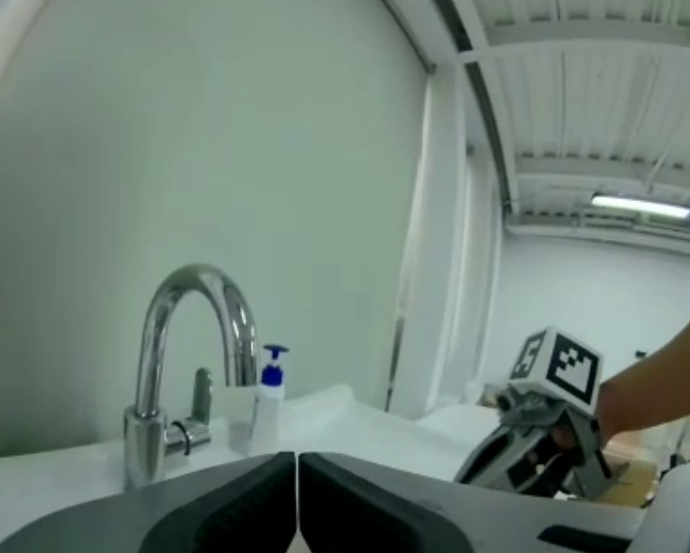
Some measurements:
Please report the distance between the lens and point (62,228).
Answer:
9.1 inches
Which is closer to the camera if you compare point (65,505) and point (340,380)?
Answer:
point (65,505)
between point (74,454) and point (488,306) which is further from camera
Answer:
point (488,306)
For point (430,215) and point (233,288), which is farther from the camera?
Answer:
point (430,215)
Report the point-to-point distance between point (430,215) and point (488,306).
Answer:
72.0 inches
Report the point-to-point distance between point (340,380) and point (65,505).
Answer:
26.2 inches
